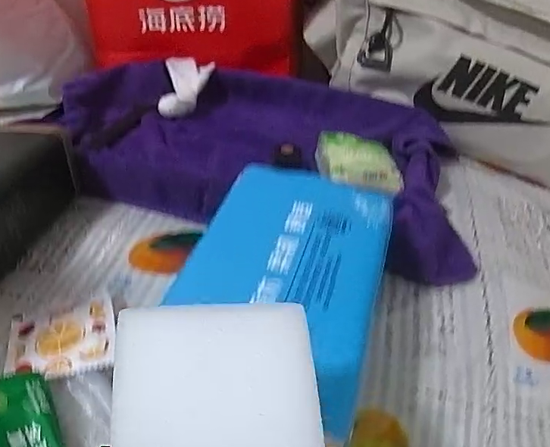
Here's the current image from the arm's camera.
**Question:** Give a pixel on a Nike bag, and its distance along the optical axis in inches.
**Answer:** <476, 83>, 16 inches

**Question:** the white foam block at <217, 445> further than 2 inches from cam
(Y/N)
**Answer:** Y

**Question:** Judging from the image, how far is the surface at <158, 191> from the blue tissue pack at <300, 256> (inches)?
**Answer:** 6

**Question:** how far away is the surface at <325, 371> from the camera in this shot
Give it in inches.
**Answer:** 6

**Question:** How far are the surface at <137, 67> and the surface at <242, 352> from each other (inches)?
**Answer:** 18

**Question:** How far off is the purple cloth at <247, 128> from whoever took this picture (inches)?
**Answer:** 17

